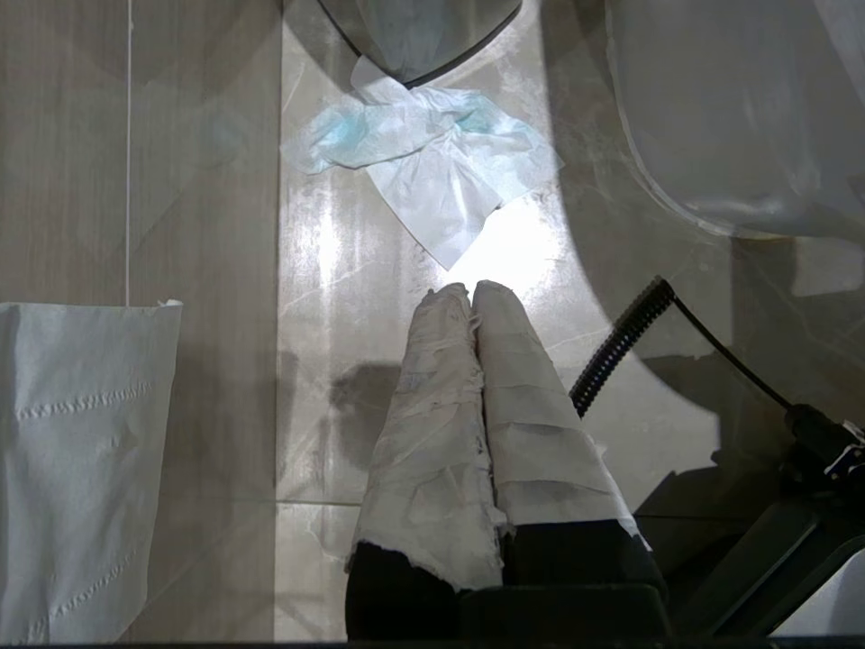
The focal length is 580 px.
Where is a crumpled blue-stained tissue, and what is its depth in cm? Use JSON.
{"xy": [431, 162], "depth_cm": 59.3}
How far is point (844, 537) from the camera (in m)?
0.351
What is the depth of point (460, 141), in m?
0.589
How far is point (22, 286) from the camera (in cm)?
25.5
